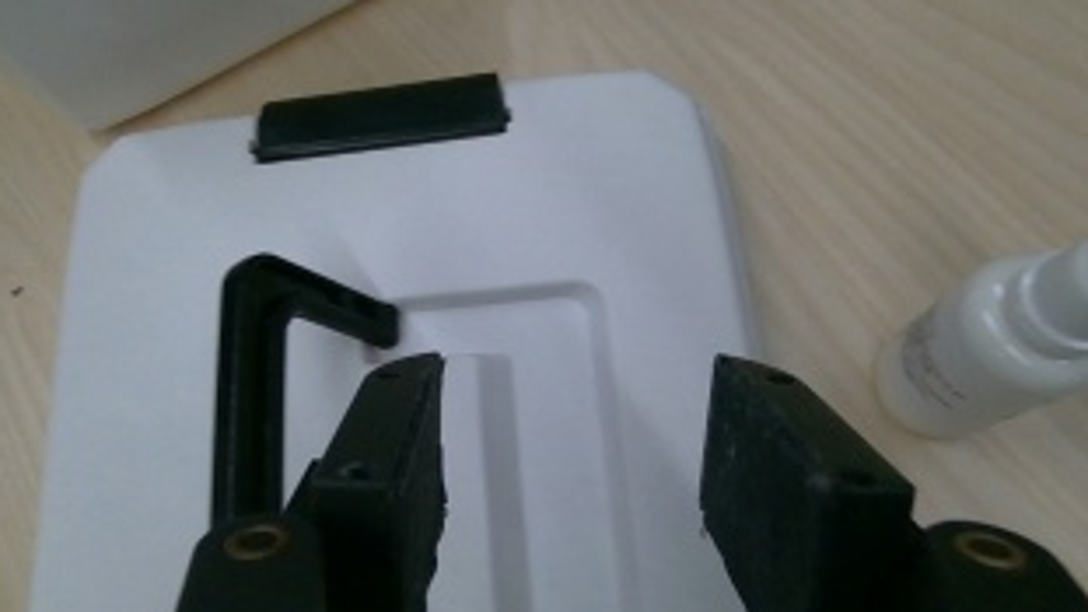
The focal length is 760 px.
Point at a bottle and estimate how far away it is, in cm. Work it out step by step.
Position in the image: (1019, 333)
Endpoints: (1006, 260), (1070, 388)
Apparent size = √((1070 − 1006)² + (388 − 260)²) = 143 px
Actual size ≈ 2.8 cm
Distance = focal length × actual size ÷ apparent size = 760 × 2.8 ÷ 143 = 14.9 cm
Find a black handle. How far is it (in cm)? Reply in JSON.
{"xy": [257, 372], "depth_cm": 14.5}
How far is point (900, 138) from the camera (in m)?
0.222
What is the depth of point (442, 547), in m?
0.172
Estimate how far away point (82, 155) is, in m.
0.243
